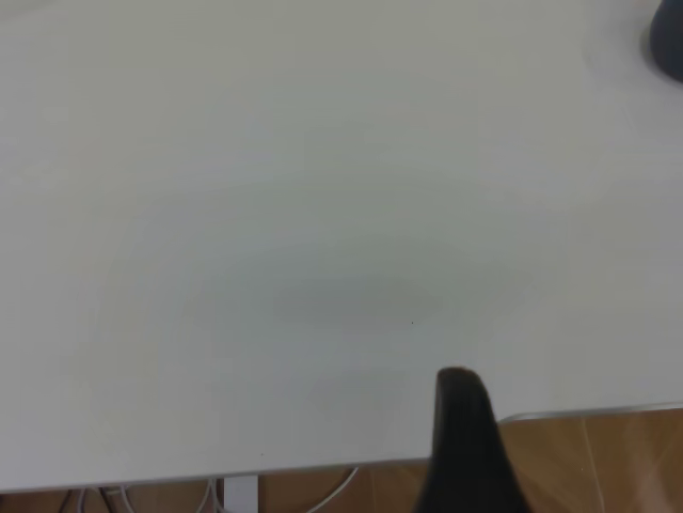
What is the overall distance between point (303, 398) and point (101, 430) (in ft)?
0.468

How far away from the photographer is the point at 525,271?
0.503 metres

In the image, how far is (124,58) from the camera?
1.992ft

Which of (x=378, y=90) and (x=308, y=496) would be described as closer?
(x=378, y=90)

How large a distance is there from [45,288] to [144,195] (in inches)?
4.16

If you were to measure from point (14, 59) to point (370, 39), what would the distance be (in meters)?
0.330

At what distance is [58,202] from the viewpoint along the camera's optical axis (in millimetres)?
543

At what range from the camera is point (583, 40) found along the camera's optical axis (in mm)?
599

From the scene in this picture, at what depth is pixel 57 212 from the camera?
540 mm

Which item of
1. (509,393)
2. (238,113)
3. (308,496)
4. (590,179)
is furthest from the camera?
(308,496)

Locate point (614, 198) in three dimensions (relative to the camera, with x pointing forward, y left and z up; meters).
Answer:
(0.528, -0.212, 0.053)

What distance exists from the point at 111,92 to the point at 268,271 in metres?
0.233

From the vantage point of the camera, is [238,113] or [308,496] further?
[308,496]

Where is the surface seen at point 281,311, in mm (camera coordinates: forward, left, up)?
(496, 51, -36)

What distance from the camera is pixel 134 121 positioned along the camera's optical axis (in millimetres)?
576

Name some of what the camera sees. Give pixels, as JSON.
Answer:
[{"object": "grey cup", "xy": [671, 42]}]

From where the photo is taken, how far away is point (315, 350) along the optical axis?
482 mm

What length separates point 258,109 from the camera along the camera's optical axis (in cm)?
57.8
